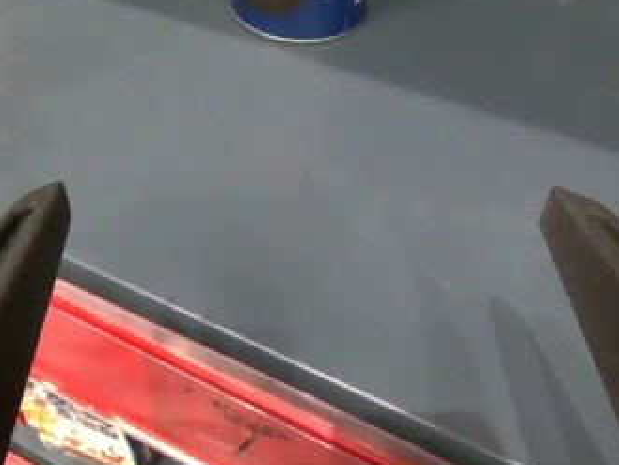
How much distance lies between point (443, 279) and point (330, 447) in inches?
2.59

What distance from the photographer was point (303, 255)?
0.203m

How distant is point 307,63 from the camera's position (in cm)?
26.4

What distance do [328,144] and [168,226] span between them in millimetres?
70

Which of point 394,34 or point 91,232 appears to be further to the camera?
point 394,34

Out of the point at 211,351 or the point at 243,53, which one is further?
the point at 243,53

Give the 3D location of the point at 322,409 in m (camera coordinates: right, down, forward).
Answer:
(0.003, 0.049, 0.171)

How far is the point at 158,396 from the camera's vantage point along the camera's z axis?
18.1cm

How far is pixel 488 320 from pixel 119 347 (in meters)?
0.113

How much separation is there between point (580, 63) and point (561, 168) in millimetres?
68

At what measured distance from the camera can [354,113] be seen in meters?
0.247

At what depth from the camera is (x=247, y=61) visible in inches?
10.30

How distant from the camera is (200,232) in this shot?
0.205 meters

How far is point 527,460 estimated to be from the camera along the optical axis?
17.0 cm

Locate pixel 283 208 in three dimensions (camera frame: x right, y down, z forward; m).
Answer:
(-0.010, -0.009, 0.214)

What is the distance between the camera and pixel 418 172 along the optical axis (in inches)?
9.05

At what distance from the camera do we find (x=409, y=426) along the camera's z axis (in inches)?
6.75

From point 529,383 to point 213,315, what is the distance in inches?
3.72

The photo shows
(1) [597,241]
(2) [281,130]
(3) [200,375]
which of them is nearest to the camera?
(1) [597,241]

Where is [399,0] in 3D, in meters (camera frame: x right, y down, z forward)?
(0.042, -0.111, 0.296)

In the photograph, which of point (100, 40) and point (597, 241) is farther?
point (100, 40)

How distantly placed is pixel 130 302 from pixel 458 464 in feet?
0.342

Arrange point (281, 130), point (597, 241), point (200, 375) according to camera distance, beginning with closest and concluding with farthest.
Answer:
point (597, 241)
point (200, 375)
point (281, 130)
